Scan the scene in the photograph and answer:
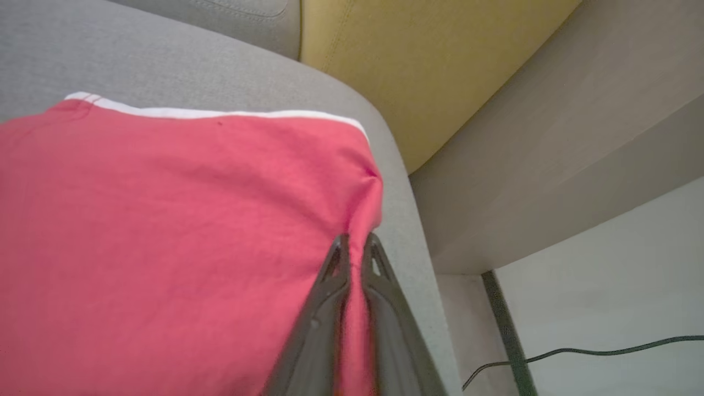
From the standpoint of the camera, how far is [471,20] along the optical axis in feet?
1.083

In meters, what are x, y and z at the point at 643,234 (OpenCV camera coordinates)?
(0.520, 0.025, 0.461)

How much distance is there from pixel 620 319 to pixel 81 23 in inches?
32.68

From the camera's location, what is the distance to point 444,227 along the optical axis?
552 mm

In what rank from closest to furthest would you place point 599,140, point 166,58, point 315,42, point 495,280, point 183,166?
point 183,166 < point 166,58 < point 599,140 < point 315,42 < point 495,280

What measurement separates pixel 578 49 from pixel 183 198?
50.3cm

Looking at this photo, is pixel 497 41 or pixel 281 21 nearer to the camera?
pixel 497 41

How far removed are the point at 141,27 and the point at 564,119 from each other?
1.644 ft

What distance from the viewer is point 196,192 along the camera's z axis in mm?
129

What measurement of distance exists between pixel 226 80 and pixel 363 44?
0.207m

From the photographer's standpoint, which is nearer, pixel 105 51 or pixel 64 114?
pixel 64 114

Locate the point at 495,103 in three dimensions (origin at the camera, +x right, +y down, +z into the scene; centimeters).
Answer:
(24.7, -20.1, 46.1)

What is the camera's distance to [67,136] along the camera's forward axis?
0.125 meters

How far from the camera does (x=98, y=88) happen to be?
0.547 feet

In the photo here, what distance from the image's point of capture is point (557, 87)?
37.9 centimetres

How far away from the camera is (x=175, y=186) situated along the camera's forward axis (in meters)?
0.126

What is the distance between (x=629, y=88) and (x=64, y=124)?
20.50 inches

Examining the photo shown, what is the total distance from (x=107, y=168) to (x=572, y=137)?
19.13 inches

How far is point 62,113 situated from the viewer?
135 mm

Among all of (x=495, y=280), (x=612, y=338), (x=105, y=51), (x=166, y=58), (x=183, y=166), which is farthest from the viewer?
(x=495, y=280)

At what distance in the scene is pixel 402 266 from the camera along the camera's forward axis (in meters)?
0.219

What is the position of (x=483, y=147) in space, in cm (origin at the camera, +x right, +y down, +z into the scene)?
(23.4, -13.1, 48.3)

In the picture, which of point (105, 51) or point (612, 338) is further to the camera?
point (612, 338)
